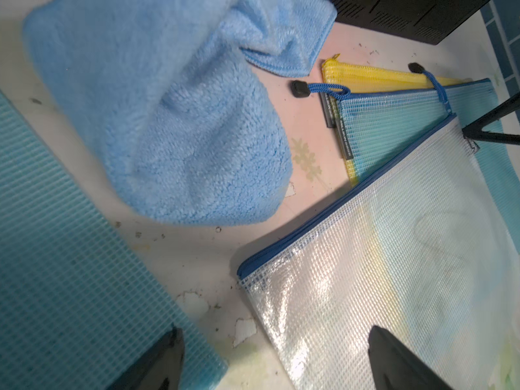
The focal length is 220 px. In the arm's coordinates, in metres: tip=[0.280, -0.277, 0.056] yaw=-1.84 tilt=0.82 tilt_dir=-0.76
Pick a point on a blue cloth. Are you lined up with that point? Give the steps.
Blue cloth: pixel (147, 75)
Going straight down, the gripper lands at: (244, 313)
Error right in the picture ≈ -0.060 m
Error up in the picture ≈ 0.094 m
Picture right, in the arm's axes = (cos(yaw), sin(yaw)) = (cos(-1.84), sin(-1.84)) = (-0.266, -0.964)
Picture up, in the arm's axes = (-sin(yaw), cos(yaw)) = (0.964, -0.266)
Move = error right · picture right + error up · picture up = -0.060 · (-0.266, -0.964) + 0.094 · (0.964, -0.266) = (0.107, 0.033) m
Target = tip + move = (0.280, -0.277) + (0.107, 0.033) = (0.387, -0.244) m
Length of the move = √(0.107² + 0.033²) = 0.112 m
Lined up (within 0.02 m)? 0.112 ≥ 0.02, so no
